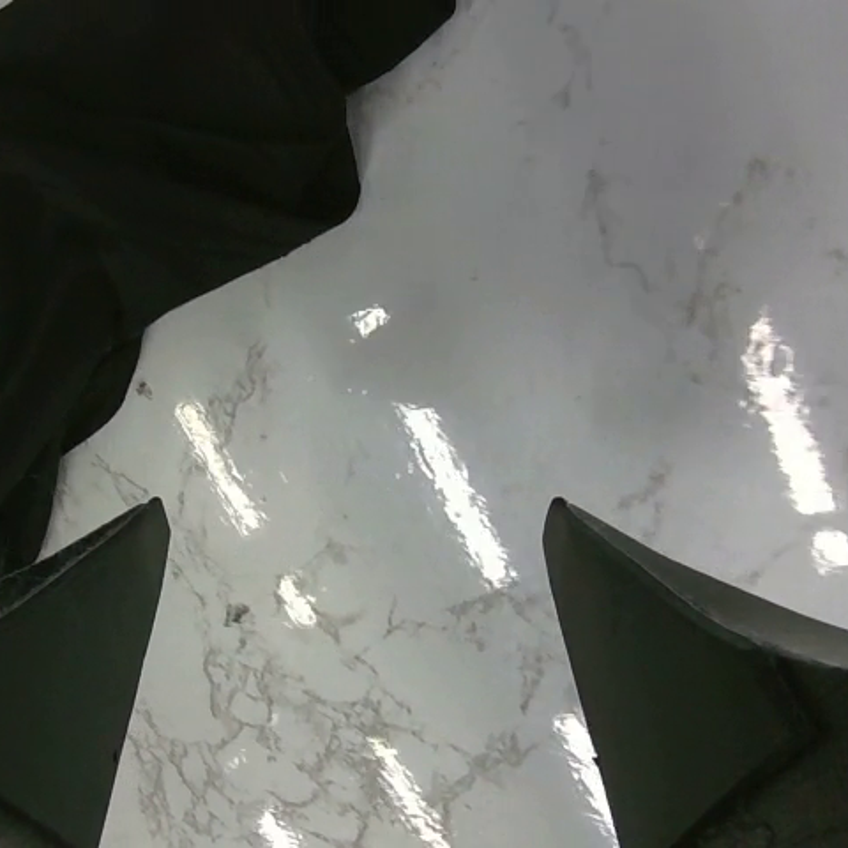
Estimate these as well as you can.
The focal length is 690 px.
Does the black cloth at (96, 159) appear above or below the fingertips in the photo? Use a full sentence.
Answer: In the photo, the black cloth at (96, 159) is above the fingertips.
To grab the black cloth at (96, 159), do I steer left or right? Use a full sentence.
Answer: Relative to my fingers, the black cloth at (96, 159) is on my left.
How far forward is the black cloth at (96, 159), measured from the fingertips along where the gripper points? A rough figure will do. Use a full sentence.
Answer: The black cloth at (96, 159) lies ahead of the gripper tips, along the gripper axis, by 0.08 metres.
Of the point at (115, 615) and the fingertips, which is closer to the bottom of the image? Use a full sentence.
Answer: The point at (115, 615) is nearer the bottom of the image than the fingertips.
